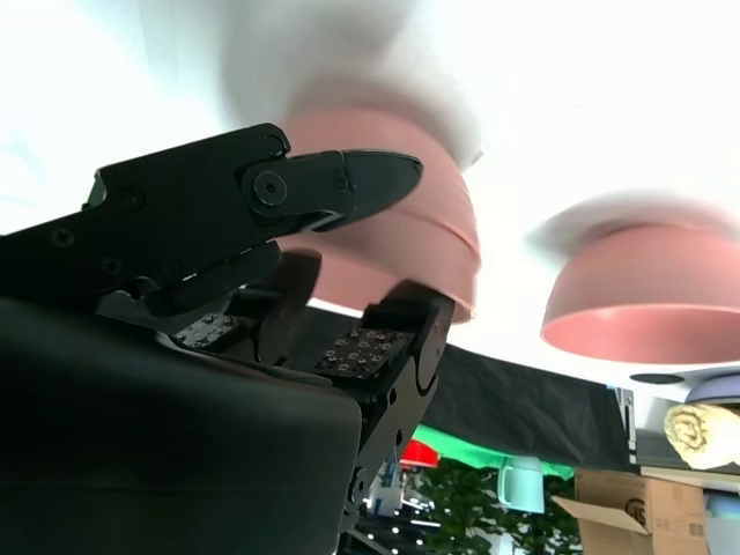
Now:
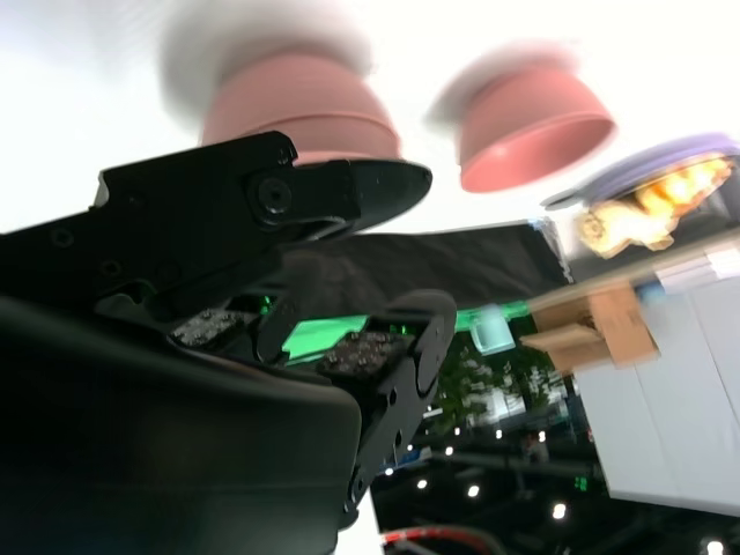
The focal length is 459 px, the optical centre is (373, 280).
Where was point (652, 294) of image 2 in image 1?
[725, 506]
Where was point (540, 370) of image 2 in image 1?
[563, 536]
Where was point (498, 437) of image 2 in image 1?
out of view
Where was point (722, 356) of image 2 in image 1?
out of view
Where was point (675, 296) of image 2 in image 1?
out of view
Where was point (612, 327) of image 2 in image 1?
[664, 527]
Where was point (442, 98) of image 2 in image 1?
[558, 224]
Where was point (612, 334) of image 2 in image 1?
[662, 535]
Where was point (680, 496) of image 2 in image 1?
out of view
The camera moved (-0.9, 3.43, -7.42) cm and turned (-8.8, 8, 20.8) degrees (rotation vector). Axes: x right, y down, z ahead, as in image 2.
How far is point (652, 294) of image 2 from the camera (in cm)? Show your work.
In image 1: (725, 506)
Lens distortion: small
With the camera's turn undone = (725, 506) rotated by (8.8, -8, -20.8) degrees = (659, 301)
Shift in x = 659 - 652 = 7 px, too small to triangulate
Depth ~ 179.8 cm
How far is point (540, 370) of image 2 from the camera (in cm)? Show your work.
In image 1: (563, 536)
Lens distortion: small
With the camera's turn undone = (563, 536) rotated by (8.8, -8, -20.8) degrees = (541, 379)
Shift in y = 379 - 370 = 9 px, too small to triangulate
Depth ~ 373.1 cm
